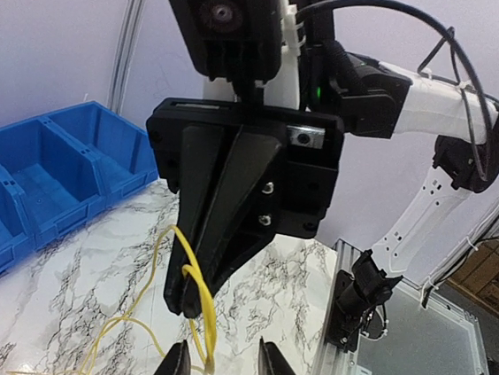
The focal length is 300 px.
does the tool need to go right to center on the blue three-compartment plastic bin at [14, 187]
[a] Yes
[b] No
b
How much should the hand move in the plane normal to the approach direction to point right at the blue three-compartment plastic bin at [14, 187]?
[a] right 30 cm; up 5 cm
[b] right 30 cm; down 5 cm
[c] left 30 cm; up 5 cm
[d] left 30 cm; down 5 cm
d
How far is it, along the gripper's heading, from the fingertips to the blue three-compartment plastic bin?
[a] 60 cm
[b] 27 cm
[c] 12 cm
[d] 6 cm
b
